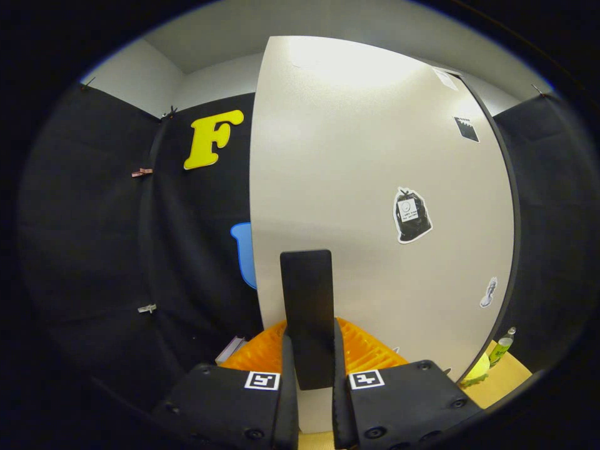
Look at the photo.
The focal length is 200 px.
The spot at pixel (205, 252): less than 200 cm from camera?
yes
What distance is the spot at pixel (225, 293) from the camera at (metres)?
0.737 m
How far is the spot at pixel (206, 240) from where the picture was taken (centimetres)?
78.7 cm
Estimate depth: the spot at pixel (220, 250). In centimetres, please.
77.9 cm
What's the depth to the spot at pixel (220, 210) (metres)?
0.801 m
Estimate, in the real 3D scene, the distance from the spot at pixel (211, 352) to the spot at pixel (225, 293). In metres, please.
0.349 m
